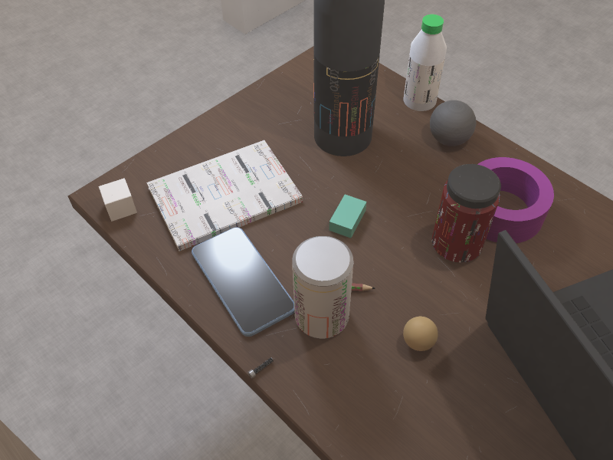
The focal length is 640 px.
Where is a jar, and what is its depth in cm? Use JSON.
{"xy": [466, 212], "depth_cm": 74.5}
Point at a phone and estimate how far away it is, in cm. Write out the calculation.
Position in the image: (243, 281)
Opposite edges: (218, 295), (267, 265)
Apparent size = √((267 - 218)² + (295 - 265)²) = 57 px
True size ≈ 7.3 cm
Depth = focal length · true size / apparent size = 640 · 7.3 / 57 = 82.0 cm
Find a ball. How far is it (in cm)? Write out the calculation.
Position in the image: (453, 123)
Opposite edges: (436, 139), (469, 106)
Apparent size = √((469 - 436)² + (139 - 106)²) = 47 px
True size ≈ 6.4 cm
Depth = focal length · true size / apparent size = 640 · 6.4 / 47 = 87.1 cm
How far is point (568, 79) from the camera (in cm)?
215.0
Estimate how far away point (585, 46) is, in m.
2.26
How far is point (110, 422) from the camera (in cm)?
143.5
